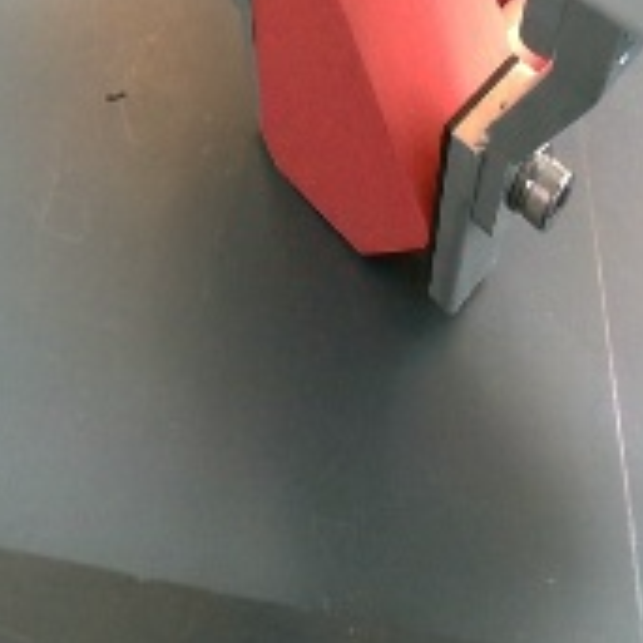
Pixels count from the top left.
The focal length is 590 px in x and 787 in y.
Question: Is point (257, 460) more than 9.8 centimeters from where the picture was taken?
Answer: Yep.

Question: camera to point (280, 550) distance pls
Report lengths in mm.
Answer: 118 millimeters.

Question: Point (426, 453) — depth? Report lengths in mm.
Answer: 128 millimeters.

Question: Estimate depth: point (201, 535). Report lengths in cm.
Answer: 11.9 centimeters.

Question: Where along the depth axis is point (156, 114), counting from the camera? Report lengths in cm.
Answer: 16.4 centimeters.

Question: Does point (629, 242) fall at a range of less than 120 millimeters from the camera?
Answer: Nope.

